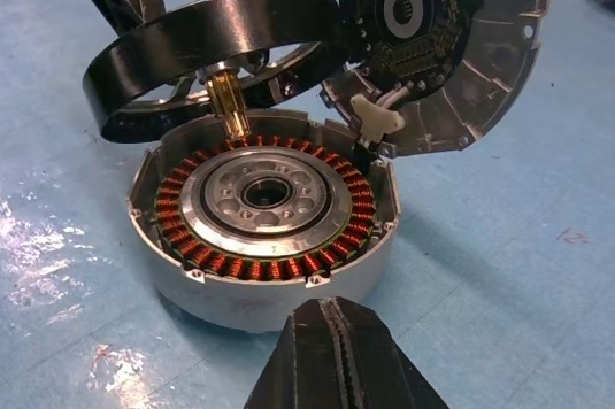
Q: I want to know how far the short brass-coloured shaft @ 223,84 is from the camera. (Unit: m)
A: 0.15 m
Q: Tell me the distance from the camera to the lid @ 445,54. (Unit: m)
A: 0.14 m
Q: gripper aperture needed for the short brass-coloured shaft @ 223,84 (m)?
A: 0.01 m
